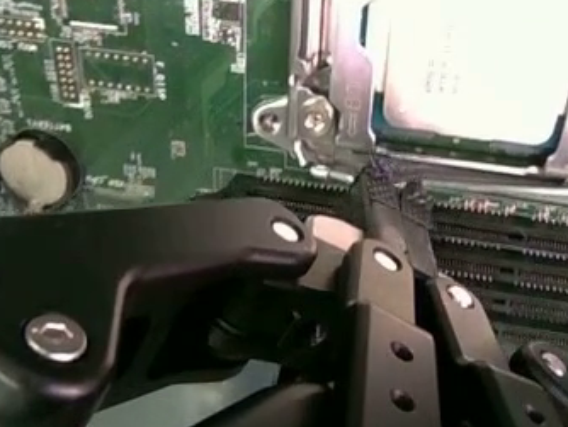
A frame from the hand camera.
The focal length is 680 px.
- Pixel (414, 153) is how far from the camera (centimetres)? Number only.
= 16
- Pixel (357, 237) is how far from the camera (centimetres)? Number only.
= 13
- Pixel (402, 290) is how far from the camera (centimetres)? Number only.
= 11
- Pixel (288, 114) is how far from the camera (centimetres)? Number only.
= 17
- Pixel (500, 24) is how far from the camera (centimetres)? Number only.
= 14
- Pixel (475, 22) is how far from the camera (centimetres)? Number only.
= 14
